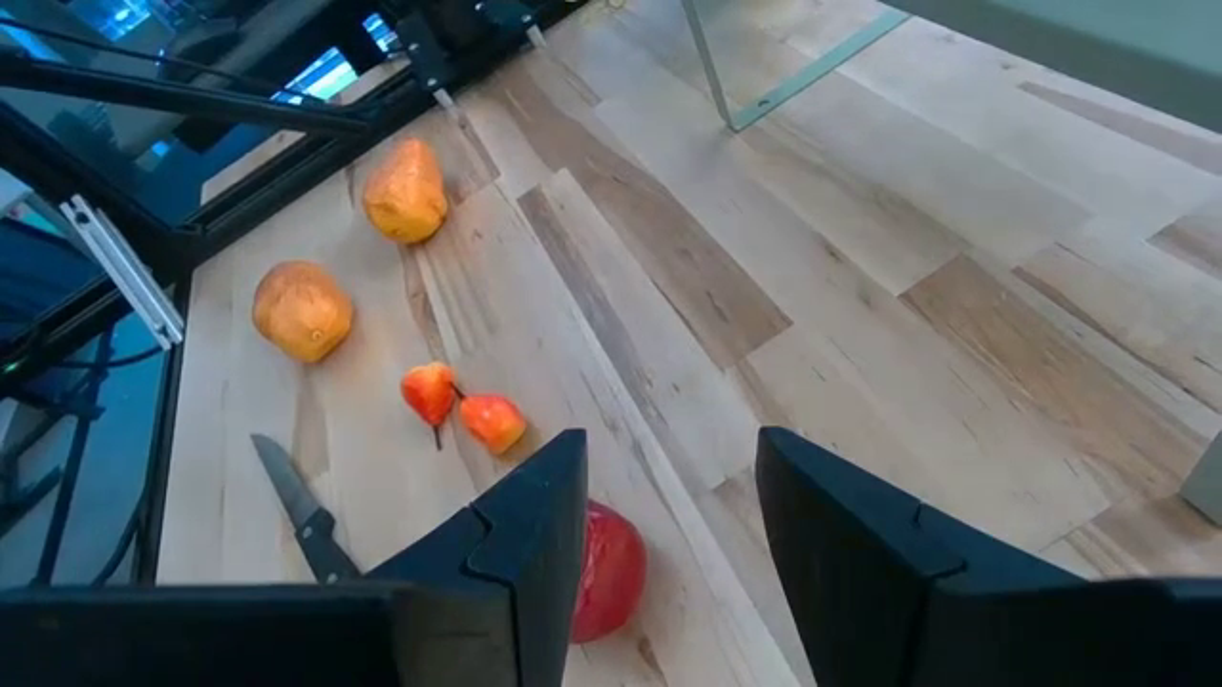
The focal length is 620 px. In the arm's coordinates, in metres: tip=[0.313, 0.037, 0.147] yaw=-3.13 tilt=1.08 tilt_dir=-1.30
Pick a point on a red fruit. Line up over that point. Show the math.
Red fruit: at (617, 562)
Going straight down, the gripper lands at: (845, 639)
Offset right in the picture ≈ -0.071 m
Offset up in the picture ≈ 0.026 m
Picture right, in the arm's axes = (cos(yaw), sin(yaw)) = (cos(-3.13), sin(-3.13)) = (-1.000, -0.012)
Picture up, in the arm's axes = (-sin(yaw), cos(yaw)) = (0.012, -1.000)
Move = offset right · picture right + offset up · picture up = -0.071 · (-1.000, -0.012) + 0.026 · (0.012, -1.000) = (0.071, -0.025) m
Goal = tip + move = (0.313, 0.037) + (0.071, -0.025) = (0.384, 0.012) m
Length of the move = √(0.071² + (-0.025)²) = 0.075 m
Lined up before the move (within 0.02 m)? 0.075 ≥ 0.02, so no
